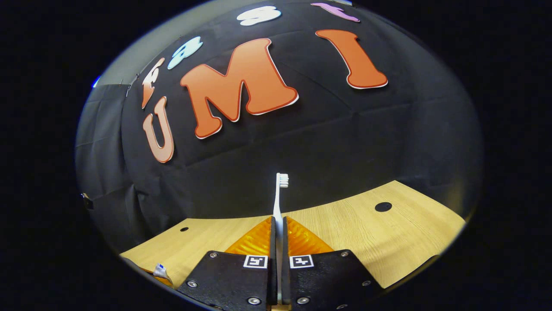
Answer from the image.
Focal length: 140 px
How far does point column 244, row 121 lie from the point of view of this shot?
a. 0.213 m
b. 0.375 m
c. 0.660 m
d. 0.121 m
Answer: b
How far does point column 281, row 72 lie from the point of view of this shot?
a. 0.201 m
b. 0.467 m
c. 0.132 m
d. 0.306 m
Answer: d
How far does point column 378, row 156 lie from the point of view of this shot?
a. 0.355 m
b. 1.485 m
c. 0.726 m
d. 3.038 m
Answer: a
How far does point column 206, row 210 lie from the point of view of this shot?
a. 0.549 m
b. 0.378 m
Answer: a
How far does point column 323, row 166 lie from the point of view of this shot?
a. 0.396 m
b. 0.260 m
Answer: a
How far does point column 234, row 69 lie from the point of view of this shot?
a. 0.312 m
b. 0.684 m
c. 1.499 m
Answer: a
